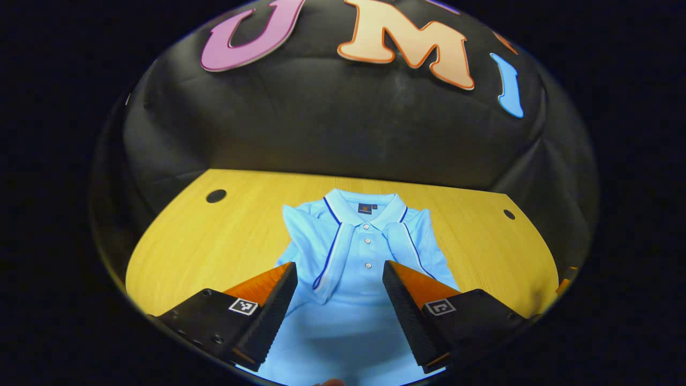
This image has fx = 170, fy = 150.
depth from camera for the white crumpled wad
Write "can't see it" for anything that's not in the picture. can't see it
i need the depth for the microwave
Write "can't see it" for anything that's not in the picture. can't see it
